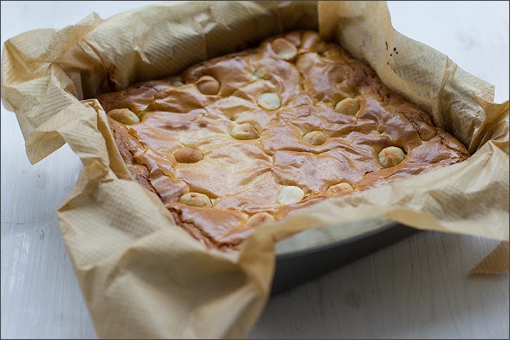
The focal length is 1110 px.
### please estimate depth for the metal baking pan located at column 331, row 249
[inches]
25.3 in

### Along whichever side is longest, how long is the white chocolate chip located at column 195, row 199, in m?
0.020 m

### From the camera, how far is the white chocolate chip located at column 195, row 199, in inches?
26.8 in

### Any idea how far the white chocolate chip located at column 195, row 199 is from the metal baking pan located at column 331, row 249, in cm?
9.4 cm

